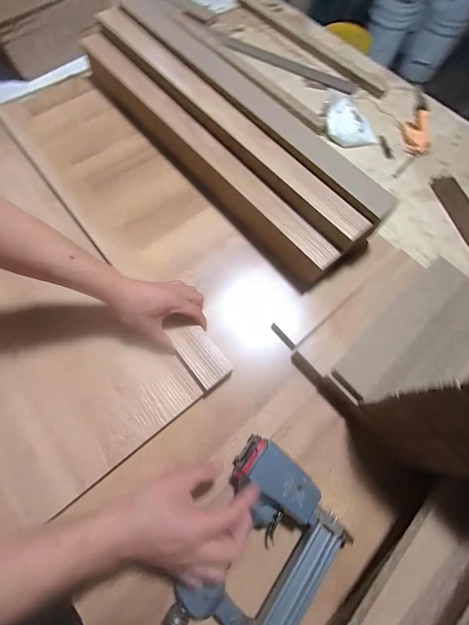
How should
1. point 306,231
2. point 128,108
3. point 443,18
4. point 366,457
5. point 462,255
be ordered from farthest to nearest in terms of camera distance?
point 443,18
point 128,108
point 462,255
point 306,231
point 366,457

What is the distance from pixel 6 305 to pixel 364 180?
64.5 cm

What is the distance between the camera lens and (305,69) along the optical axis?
0.72 meters

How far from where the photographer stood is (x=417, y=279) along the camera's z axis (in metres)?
0.46

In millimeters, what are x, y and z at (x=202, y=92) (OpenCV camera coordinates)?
(-65, -448, 532)

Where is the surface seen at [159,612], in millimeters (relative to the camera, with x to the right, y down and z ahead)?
(-93, 370, 322)

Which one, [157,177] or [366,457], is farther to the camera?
[157,177]

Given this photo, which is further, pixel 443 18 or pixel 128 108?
pixel 443 18

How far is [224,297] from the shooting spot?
47.5 cm

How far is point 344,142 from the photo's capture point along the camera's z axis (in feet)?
2.02

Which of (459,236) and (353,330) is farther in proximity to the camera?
(459,236)

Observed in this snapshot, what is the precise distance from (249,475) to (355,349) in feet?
0.79

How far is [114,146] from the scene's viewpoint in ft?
1.95

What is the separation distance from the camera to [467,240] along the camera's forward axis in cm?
54.5

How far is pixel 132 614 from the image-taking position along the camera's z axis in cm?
32.4

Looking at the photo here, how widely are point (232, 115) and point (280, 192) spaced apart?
0.630ft

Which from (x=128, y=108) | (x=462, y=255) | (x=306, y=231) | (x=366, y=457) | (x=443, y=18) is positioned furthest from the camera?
(x=443, y=18)

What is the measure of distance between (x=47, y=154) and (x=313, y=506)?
797 mm

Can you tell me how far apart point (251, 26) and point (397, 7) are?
1.48 meters

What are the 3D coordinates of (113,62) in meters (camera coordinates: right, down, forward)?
(-0.279, -0.576, 0.602)

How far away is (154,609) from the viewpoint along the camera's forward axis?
0.32 meters

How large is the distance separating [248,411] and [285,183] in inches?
15.22

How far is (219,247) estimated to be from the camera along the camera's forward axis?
0.52 meters
